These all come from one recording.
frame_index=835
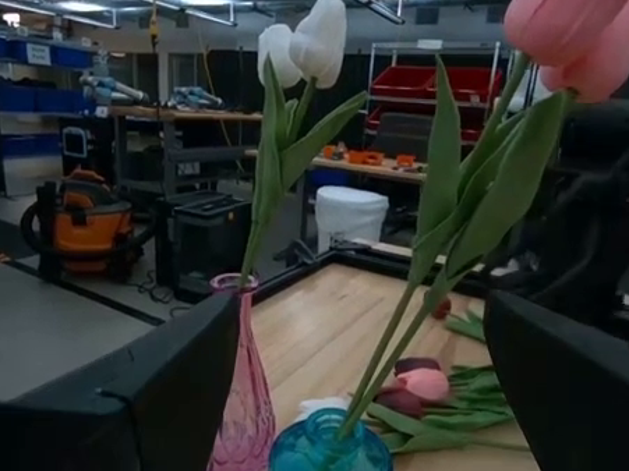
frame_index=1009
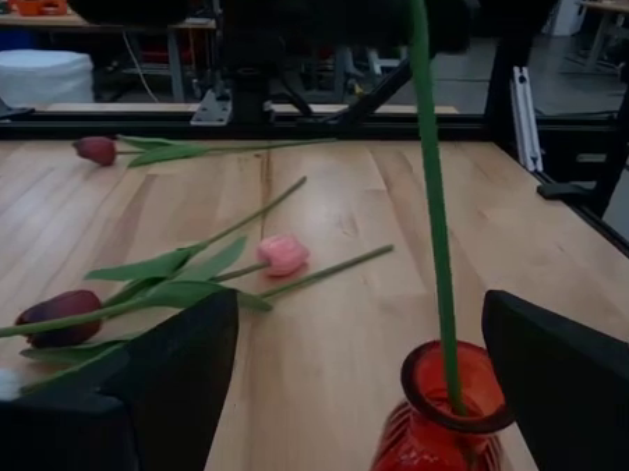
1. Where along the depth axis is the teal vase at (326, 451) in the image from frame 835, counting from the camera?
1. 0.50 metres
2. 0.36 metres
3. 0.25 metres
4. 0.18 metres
3
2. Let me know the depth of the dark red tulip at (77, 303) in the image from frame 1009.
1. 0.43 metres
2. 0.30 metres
2
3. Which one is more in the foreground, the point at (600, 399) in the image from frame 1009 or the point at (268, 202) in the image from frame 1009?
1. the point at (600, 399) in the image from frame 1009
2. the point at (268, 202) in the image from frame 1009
1
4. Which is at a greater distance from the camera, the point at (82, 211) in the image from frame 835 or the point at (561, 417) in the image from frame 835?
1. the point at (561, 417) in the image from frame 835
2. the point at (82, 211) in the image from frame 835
2
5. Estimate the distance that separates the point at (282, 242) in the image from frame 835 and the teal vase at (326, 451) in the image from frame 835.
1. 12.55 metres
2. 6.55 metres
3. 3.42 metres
3
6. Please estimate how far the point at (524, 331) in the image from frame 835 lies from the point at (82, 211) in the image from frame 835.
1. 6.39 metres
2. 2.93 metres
2
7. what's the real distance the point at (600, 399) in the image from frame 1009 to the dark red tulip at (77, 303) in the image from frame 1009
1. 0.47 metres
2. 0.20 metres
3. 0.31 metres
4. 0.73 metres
3
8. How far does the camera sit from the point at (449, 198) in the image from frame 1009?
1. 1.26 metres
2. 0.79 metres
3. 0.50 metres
3
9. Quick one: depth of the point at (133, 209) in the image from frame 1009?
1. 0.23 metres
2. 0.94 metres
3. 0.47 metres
3
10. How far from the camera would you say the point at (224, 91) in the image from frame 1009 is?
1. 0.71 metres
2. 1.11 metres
1
